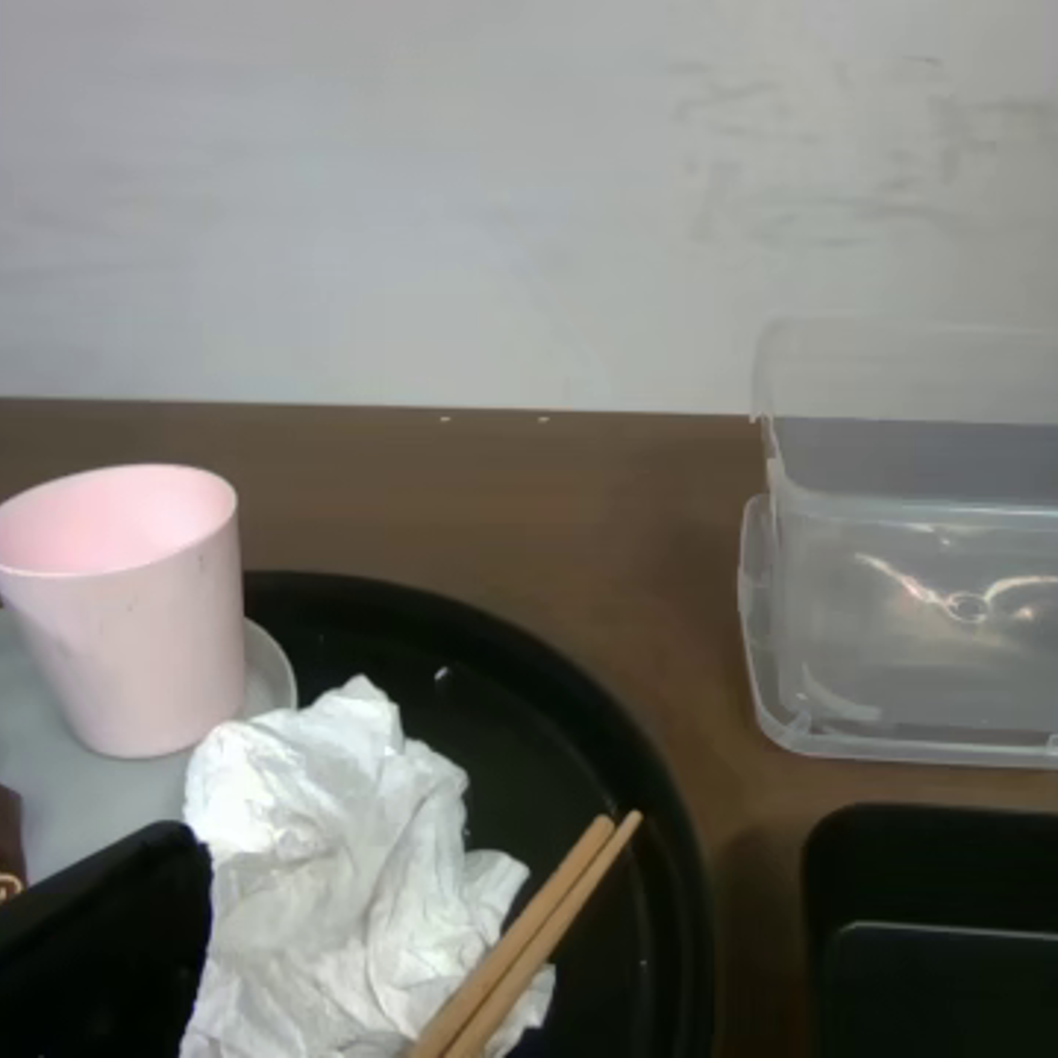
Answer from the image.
In the real world, how long is the pink cup? 4.0 inches
How much distance separates the camera from the pink cup? 11.7 inches
